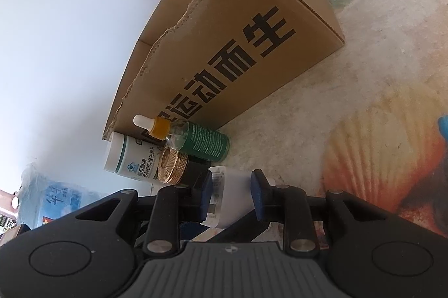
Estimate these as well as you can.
For this image, determine the depth of the dropper bottle. No need to be exact. Write numbers in words.
Nine inches

How far does the cardboard box at <245, 17> lie from the point of view of this shot? No need to be exact. Write numbers in words.
Six inches

Tell me if the dropper bottle would slide into a 0.7 inches opening without touching the sides. Write 1 for yes and 0 for no.
0

Measure the dropper bottle for me, longest side. No need to be exact. Write numbers in words.
Four inches

